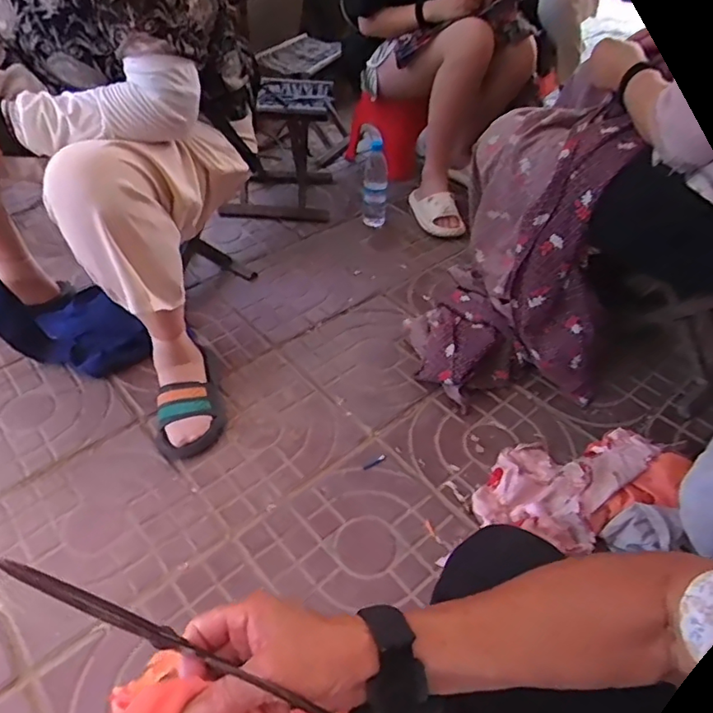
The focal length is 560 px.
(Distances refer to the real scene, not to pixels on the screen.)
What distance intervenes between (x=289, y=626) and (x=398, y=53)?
1397 millimetres

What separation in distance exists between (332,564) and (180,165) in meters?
0.663

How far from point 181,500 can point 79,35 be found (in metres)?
0.729

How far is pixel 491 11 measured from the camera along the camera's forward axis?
3.777 feet

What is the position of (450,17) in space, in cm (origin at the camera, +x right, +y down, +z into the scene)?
(19.8, -71.3, 116.9)

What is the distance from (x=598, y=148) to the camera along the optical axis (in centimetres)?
88.7

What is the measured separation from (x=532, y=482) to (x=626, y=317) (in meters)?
0.397

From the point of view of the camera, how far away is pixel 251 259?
145.6 centimetres

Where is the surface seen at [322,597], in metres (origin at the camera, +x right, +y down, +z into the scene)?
(-0.051, 0.358, 0.827)

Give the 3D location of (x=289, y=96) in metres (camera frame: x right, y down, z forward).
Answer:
(-0.177, -0.686, 1.468)

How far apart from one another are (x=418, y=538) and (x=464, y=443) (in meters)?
0.210

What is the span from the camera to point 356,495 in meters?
0.954

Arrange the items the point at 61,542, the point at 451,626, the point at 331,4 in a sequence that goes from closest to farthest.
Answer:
the point at 451,626, the point at 61,542, the point at 331,4

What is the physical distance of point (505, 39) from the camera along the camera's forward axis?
48.17 inches

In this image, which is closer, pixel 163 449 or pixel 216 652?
pixel 216 652

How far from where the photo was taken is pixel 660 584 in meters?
0.365

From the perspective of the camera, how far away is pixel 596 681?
358 millimetres

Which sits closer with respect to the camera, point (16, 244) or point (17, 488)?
point (17, 488)

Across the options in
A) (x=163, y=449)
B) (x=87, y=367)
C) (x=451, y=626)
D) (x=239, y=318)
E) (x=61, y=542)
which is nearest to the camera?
(x=451, y=626)

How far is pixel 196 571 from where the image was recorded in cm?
86.0

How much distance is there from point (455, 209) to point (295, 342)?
23.41 inches

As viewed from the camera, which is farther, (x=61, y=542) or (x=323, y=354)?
(x=323, y=354)

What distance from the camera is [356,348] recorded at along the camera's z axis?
123.4 centimetres
